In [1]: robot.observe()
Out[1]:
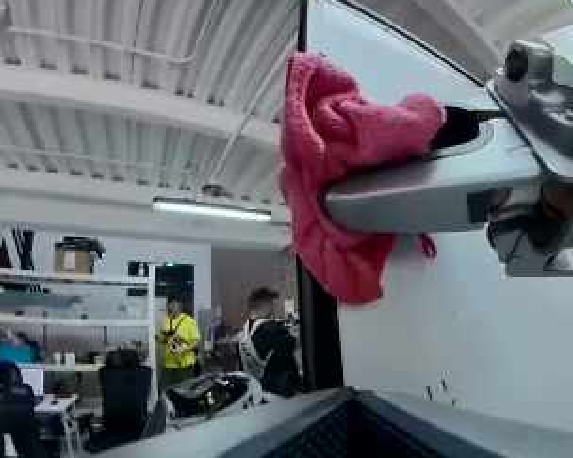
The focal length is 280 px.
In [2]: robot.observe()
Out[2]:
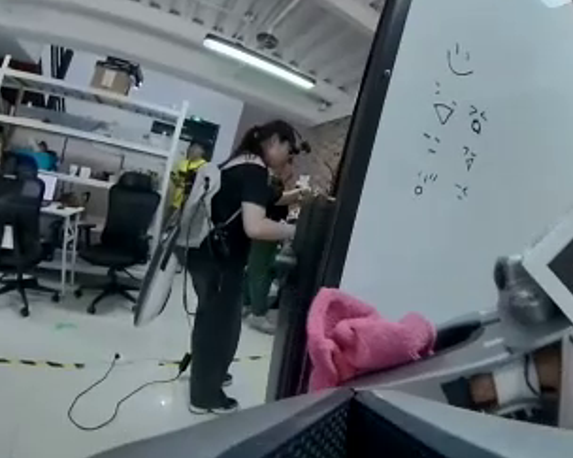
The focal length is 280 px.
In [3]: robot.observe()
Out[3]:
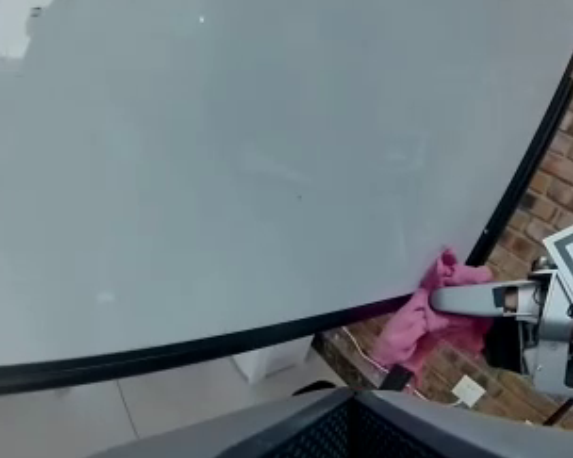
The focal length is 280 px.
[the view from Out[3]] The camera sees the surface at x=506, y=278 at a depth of 63 centimeters.
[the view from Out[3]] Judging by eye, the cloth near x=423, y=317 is 26 centimeters from the camera.
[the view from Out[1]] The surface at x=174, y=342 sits 318 centimeters from the camera.
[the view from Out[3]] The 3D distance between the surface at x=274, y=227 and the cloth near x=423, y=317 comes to 20 centimeters.
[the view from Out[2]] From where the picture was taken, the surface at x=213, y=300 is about 128 centimeters away.
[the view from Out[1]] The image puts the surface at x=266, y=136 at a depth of 217 centimeters.
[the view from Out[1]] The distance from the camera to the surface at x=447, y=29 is 115 centimeters.
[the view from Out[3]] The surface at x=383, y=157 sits 17 centimeters from the camera.
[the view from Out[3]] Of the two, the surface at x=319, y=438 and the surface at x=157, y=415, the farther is the surface at x=157, y=415.
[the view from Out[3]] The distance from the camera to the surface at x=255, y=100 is 13 centimeters.
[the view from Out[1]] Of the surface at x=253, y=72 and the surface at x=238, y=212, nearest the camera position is the surface at x=253, y=72.
